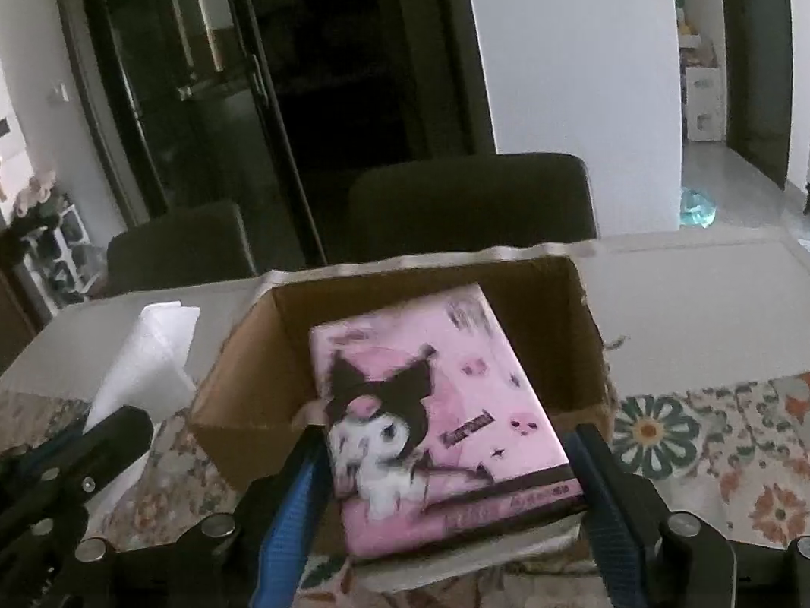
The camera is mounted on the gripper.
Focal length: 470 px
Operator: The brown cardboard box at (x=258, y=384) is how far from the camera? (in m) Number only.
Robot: 0.318
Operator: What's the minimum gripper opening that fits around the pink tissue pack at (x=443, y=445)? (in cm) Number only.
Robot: 5.0
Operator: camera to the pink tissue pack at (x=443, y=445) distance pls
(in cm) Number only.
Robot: 10.1
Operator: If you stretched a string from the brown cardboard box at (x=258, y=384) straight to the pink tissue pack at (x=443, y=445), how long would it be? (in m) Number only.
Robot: 0.258
